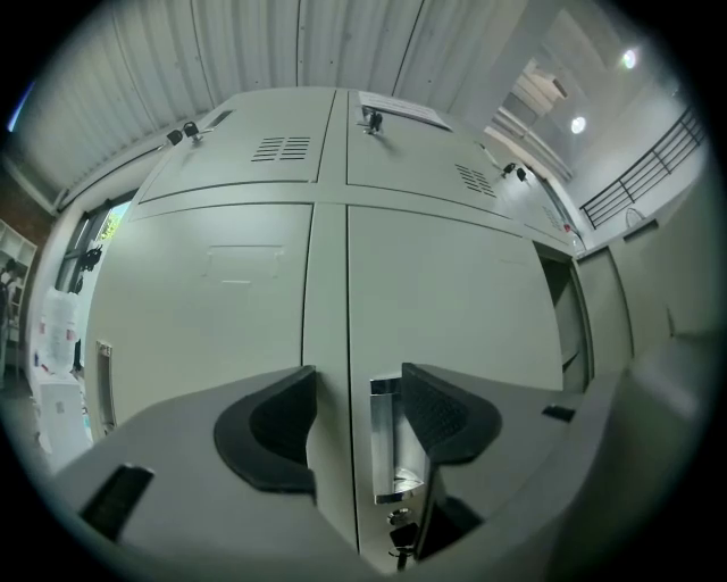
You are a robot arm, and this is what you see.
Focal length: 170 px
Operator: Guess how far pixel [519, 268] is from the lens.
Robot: 17.4 cm.
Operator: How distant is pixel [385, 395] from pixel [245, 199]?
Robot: 20.9 cm.
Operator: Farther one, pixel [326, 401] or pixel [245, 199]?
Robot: Pixel [245, 199].
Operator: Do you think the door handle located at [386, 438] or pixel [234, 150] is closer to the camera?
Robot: The door handle located at [386, 438].
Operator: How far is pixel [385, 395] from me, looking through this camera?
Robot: 11.0 cm.
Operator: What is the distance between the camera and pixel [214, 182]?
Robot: 14.0 cm.
